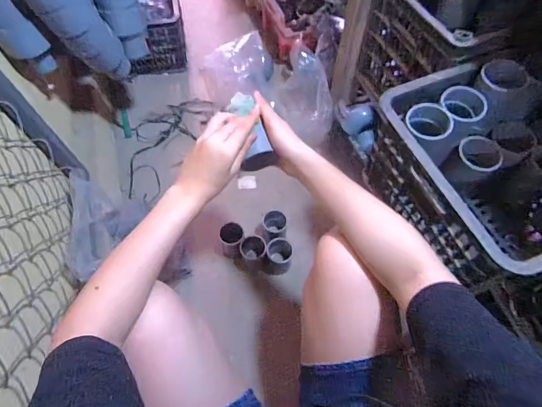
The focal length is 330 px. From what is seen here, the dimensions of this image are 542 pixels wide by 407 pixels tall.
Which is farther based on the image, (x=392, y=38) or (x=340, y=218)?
(x=392, y=38)

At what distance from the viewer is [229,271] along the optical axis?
0.887 meters

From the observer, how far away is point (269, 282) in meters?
0.892

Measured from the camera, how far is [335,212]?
1.430 ft

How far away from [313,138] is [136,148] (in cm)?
60.6

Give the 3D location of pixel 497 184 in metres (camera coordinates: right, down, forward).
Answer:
(0.404, -0.033, 0.591)

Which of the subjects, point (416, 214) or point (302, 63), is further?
point (302, 63)

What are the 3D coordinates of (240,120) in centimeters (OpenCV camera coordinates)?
(-4.3, -11.4, 45.3)

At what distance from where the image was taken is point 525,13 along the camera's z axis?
0.554 m

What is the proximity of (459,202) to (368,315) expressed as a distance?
18.8 cm

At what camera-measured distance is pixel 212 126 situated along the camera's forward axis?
44.9 centimetres

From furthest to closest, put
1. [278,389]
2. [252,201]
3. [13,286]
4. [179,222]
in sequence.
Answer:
[252,201] > [278,389] > [13,286] > [179,222]

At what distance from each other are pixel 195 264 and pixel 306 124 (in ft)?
1.755

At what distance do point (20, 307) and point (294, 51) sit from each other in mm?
1021

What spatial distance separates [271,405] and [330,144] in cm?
71.9

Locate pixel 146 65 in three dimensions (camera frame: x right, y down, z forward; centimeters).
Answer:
(-47.0, -51.8, 123.9)

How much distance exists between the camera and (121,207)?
1.002 metres

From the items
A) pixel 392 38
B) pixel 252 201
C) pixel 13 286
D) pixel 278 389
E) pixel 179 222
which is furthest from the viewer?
pixel 252 201

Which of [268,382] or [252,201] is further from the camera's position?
[252,201]

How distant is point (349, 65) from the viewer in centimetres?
88.1

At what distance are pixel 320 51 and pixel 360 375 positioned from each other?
37.09 inches

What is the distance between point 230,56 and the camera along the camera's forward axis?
1.074 meters

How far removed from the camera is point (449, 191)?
17.07 inches
